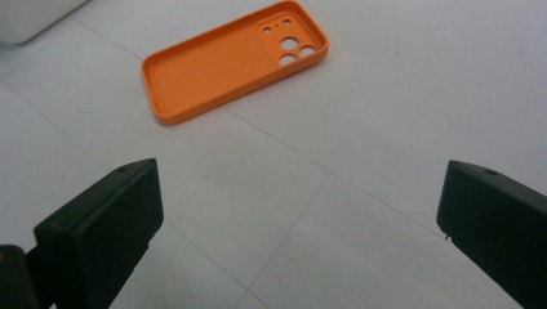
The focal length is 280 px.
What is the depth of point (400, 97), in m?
0.217
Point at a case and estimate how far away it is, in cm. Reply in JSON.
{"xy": [232, 61], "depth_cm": 24.6}
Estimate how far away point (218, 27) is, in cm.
25.4
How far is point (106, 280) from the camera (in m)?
0.064
